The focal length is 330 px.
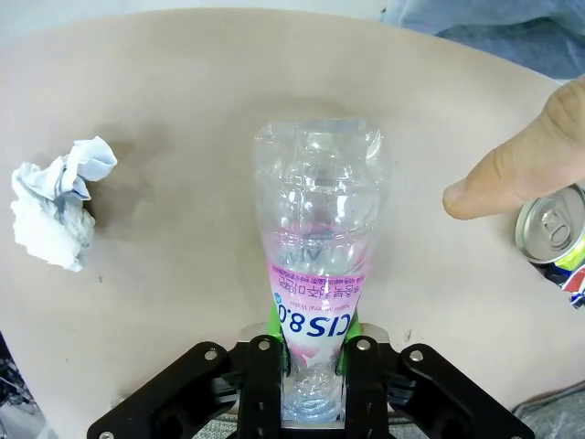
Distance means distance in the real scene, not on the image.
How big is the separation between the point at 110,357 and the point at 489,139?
27.2 centimetres

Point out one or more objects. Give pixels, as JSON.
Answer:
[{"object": "crumpled white paper ball", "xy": [55, 215]}, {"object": "clear plastic bottle", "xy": [320, 210]}]

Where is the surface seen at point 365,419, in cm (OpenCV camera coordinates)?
(1.8, 5.0, 7.4)

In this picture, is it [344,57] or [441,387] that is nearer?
[441,387]

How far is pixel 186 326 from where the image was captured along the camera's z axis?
0.601 ft

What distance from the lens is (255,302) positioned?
179 millimetres

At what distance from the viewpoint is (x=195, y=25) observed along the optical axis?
130 millimetres

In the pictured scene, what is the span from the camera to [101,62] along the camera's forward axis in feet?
0.432

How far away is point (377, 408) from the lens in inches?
3.04

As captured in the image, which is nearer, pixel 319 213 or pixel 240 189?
pixel 319 213

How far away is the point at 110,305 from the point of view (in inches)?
7.00

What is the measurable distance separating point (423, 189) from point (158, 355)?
18.8cm

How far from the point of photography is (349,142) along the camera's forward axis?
0.339ft

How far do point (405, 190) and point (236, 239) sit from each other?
0.088m

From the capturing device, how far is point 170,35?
0.130 meters

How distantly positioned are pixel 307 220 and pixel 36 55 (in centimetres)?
17.7

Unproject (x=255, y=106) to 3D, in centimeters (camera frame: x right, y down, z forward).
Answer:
(-1.9, -5.4, 14.4)

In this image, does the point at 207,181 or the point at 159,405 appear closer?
the point at 159,405
